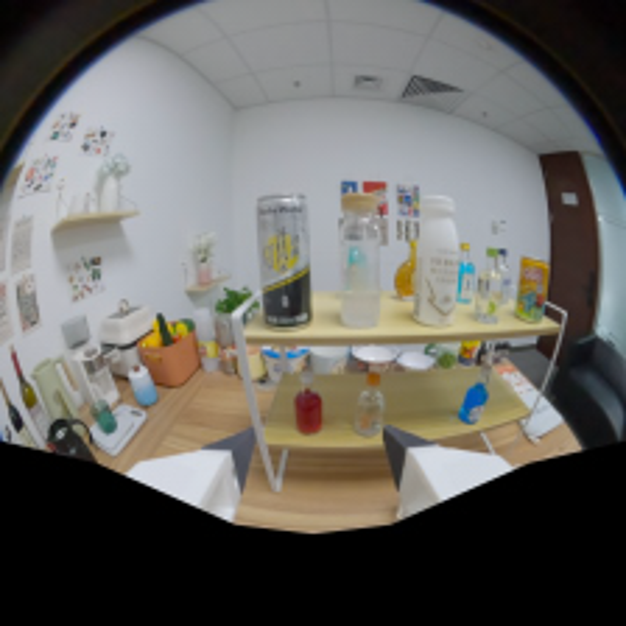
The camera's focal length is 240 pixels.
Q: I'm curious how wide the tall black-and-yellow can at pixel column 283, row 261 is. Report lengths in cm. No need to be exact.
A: about 5 cm
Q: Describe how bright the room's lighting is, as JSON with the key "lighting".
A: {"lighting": "bright"}
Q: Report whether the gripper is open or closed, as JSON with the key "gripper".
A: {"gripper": "open"}
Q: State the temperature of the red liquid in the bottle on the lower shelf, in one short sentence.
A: I can't tell the red liquid's temperature from a photo.
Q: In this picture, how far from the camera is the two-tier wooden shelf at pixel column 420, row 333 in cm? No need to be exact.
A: about 24 cm
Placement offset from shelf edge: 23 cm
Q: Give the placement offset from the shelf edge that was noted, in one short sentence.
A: The noted placement offset from the shelf edge is 23 cm.
